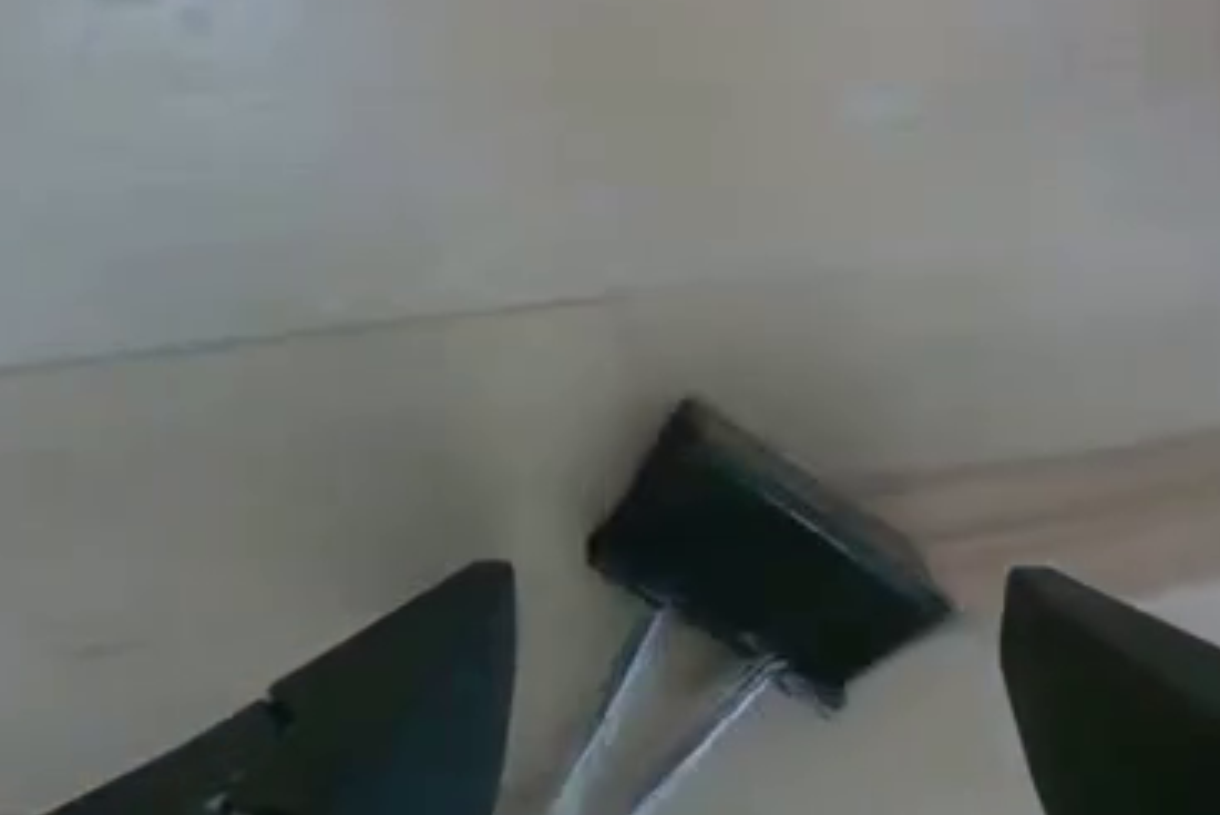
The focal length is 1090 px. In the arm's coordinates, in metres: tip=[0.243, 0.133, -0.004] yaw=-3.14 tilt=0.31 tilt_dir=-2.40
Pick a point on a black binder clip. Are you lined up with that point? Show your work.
Black binder clip: at (759, 597)
Where the gripper would land: (753, 588)
Offset right in the image: about 0.001 m
Offset up in the image: about -0.001 m
Image right, in the arm's axes = (cos(yaw), sin(yaw)) = (cos(-3.14), sin(-3.14)) = (-1.000, -0.002)
Image up, in the arm's axes = (-sin(yaw), cos(yaw)) = (0.002, -1.000)
Move = offset right * image right + offset up * image up = 0.001 * (-1.000, -0.002) + (-0.001) * (0.002, -1.000) = (-0.001, 0.001) m
New position = tip + move = (0.243, 0.133) + (-0.001, 0.001) = (0.242, 0.134) m
Distance to move = sqrt((-0.001)^2 + 0.001^2) = 0.001 m
Lined up (within 0.02 m)? 0.001 < 0.02, so yes
